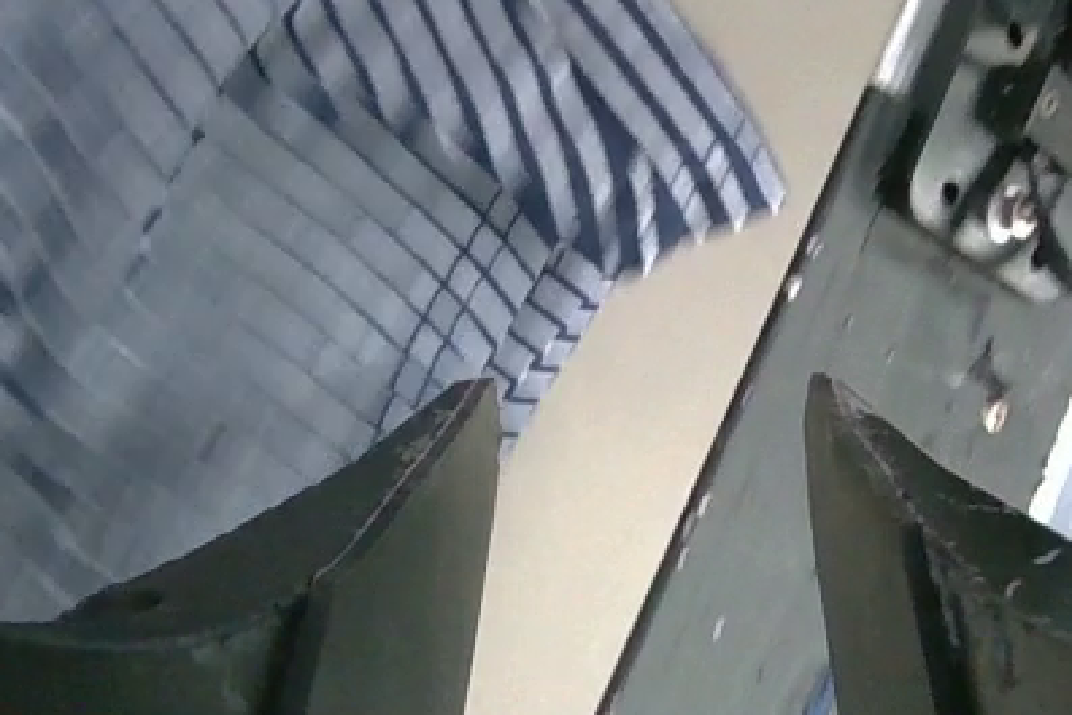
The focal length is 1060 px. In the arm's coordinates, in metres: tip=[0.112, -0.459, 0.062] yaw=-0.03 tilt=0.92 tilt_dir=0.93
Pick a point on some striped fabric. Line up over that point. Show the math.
Striped fabric: pixel (233, 95)
Spot straight below the gripper: (489, 347)
Gap right in the image ~ -0.042 m
Gap up in the image ~ 0.045 m
Image right, in the arm's axes = (cos(yaw), sin(yaw)) = (cos(-0.03), sin(-0.03)) = (1.000, -0.030)
Image up, in the arm's axes = (-sin(yaw), cos(yaw)) = (0.030, 1.000)
Move = gap right * image right + gap up * image up = -0.042 * (1.000, -0.030) + 0.045 * (0.030, 1.000) = (-0.041, 0.046) m
New position = tip + move = (0.112, -0.459) + (-0.041, 0.046) = (0.071, -0.413) m
Length of the move = sqrt((-0.041)**2 + 0.046**2) = 0.062 m
Lined up before the move (within 0.02 m)? 0.062 >= 0.02, so no
